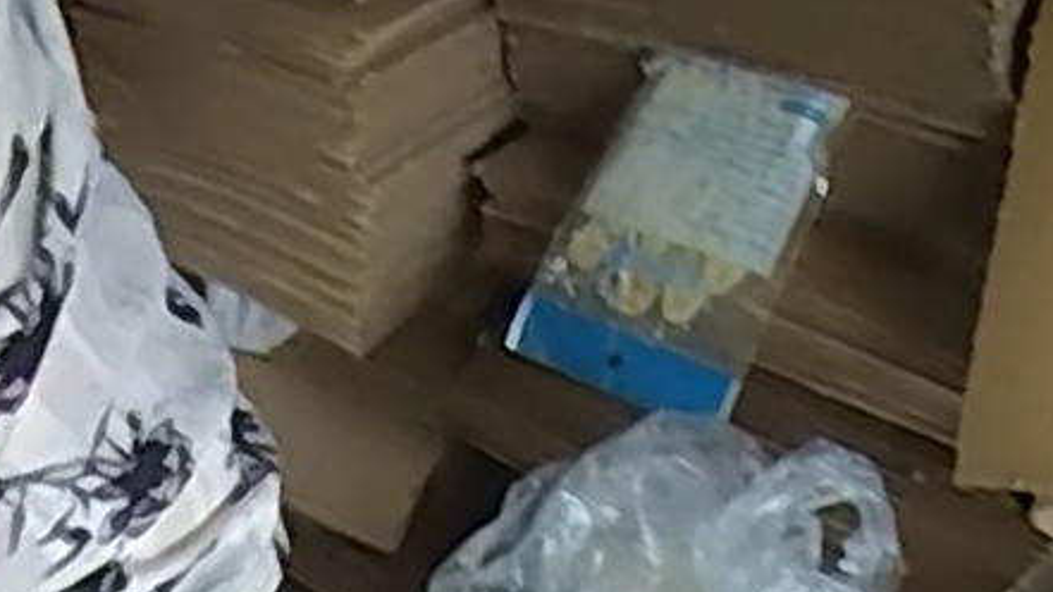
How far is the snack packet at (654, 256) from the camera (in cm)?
79.4
